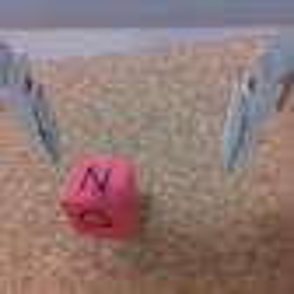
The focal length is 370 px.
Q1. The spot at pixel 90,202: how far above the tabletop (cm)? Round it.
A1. Around 3 cm

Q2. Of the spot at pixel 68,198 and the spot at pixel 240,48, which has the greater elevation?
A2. The spot at pixel 68,198

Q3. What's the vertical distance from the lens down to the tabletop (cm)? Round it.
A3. Around 19 cm

